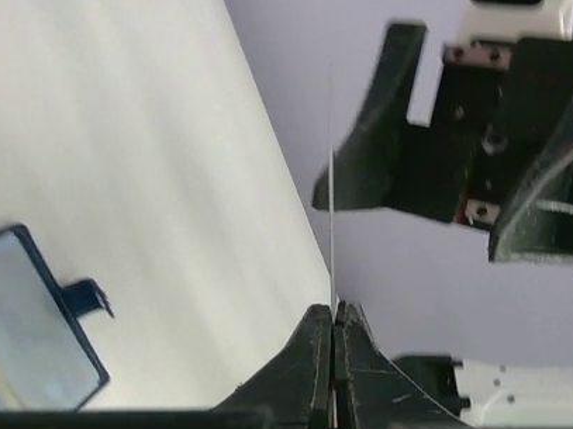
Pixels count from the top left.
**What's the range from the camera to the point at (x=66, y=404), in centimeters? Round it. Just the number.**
29

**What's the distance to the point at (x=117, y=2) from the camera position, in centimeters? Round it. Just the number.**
51

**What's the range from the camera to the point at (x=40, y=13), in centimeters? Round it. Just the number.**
40

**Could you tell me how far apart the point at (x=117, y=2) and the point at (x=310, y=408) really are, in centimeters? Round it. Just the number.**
50

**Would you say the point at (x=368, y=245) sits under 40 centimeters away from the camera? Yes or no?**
No.

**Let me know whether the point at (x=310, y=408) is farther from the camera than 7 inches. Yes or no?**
No.

